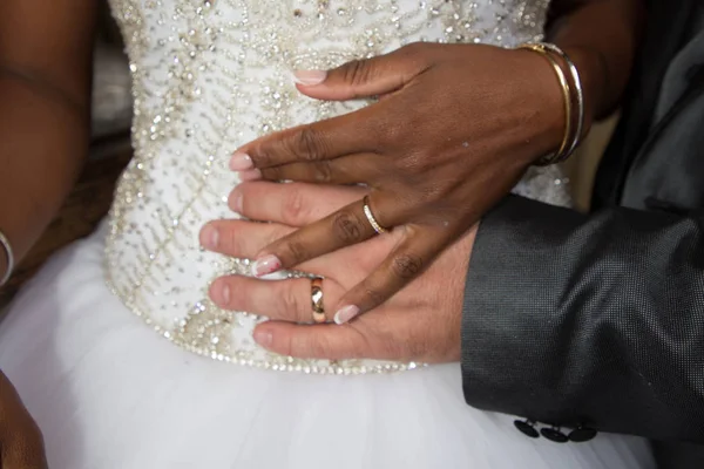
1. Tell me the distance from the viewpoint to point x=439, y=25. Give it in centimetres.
Around 46.5 cm.
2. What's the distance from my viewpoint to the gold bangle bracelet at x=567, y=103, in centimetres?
Around 45.3 cm.
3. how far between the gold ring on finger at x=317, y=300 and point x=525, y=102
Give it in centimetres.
Around 13.6 cm.
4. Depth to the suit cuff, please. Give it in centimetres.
Around 42.8 cm.
